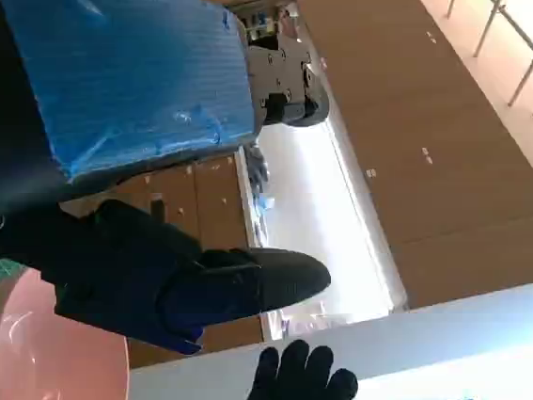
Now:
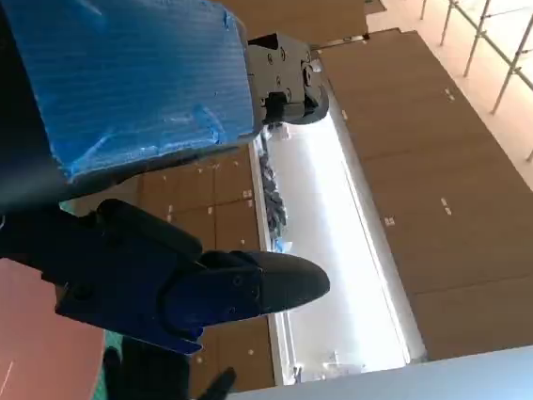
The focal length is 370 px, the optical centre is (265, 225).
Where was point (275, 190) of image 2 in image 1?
[256, 146]
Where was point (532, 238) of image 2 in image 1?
[511, 184]
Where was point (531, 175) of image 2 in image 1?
[512, 120]
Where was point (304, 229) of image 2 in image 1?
[286, 184]
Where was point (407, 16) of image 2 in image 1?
out of view
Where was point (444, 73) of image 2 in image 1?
[425, 14]
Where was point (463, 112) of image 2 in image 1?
[445, 56]
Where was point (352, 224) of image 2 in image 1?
[334, 177]
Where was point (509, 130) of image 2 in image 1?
[491, 73]
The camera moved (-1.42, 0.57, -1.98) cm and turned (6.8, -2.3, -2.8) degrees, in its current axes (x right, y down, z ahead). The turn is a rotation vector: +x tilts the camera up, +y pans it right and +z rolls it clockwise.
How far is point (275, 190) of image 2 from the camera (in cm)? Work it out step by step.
Same point in image 1: (256, 146)
Lens distortion: small
Without the rotation = (256, 146) rotated by (-6.8, 2.3, 2.8) degrees = (274, 191)
Shift in x = 274 - 275 = -1 px, too small to triangulate
Estimated depth ≈ 278.5 cm
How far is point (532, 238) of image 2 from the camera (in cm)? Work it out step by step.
Same point in image 1: (511, 184)
Lens distortion: small
Without the rotation = (511, 184) rotated by (-6.8, 2.3, 2.8) degrees = (533, 240)
Shift in y = 240 - 238 = 2 px, too small to triangulate
Estimated depth ≈ 184.5 cm
